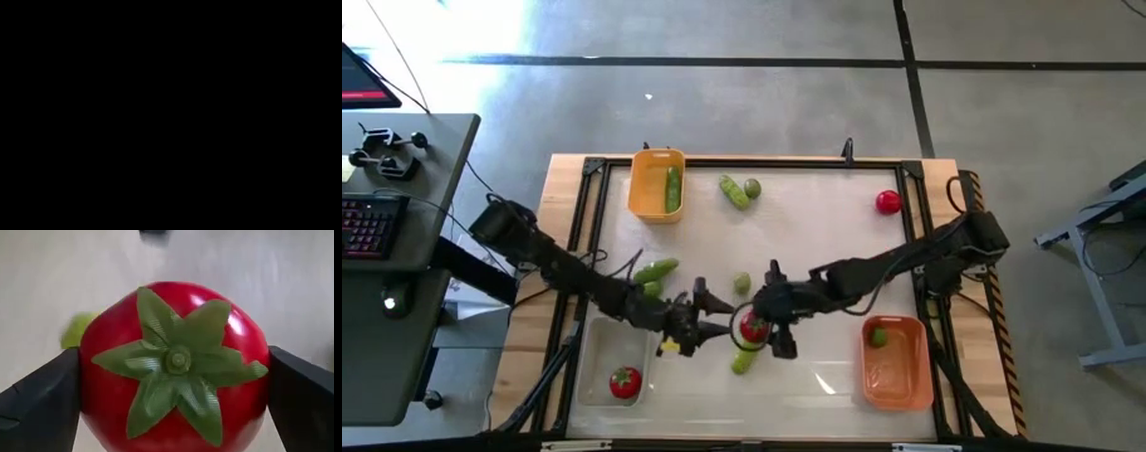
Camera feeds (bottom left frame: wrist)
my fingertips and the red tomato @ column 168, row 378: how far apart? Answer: approx. 0.7 in
